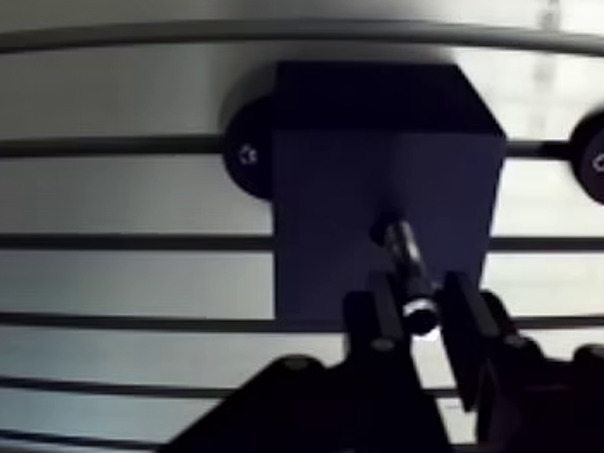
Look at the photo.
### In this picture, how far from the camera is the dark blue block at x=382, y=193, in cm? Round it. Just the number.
21

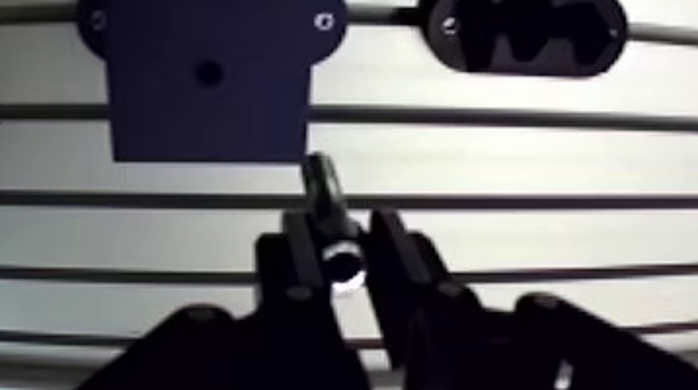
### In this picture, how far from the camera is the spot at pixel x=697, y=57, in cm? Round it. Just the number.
37

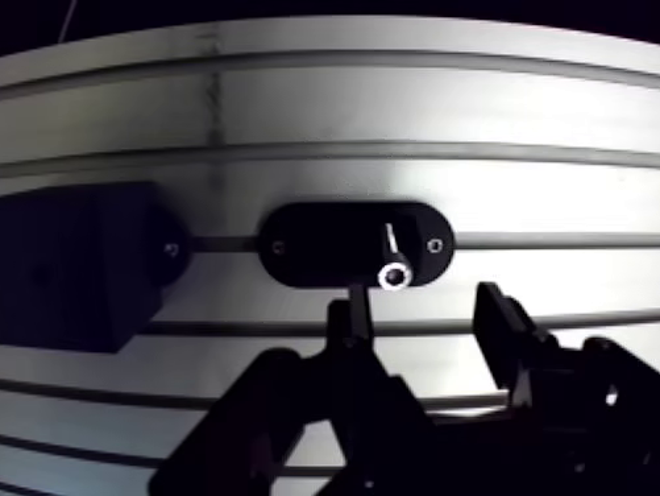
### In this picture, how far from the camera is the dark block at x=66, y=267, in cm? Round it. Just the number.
21

